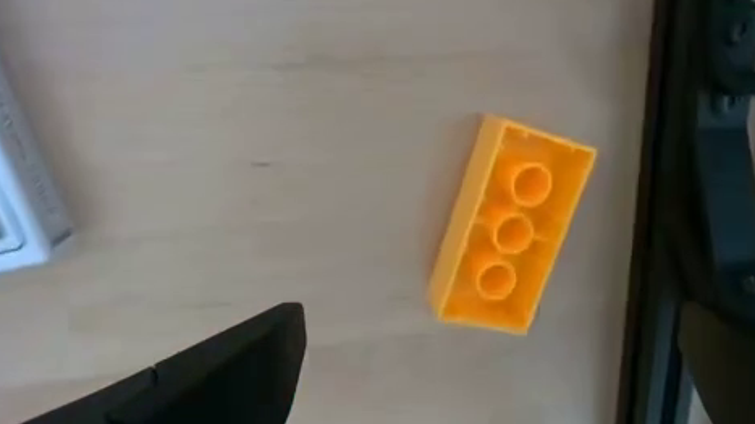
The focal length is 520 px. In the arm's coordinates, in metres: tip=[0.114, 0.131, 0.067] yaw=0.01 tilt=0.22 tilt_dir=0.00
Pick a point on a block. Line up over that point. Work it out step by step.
Block: pixel (529, 167)
Spot straight below the gripper: (422, 210)
Gap right in the picture ≈ 0.030 m
Gap up in the picture ≈ 0.019 m
Picture right, in the arm's axes = (cos(yaw), sin(yaw)) = (cos(0.01), sin(0.01)) = (1.000, 0.010)
Picture up, in the arm's axes = (-sin(yaw), cos(yaw)) = (-0.010, 1.000)
Move = gap right * picture right + gap up * picture up = 0.030 * (1.000, 0.010) + 0.019 * (-0.010, 1.000) = (0.030, 0.019) m
Target = tip + move = (0.114, 0.131) + (0.030, 0.019) = (0.144, 0.150) m
Distance to move = sqrt(0.030^2 + 0.019^2) = 0.036 m
Lined up to begin with (within 0.02 m)? 0.036 >= 0.02, so no
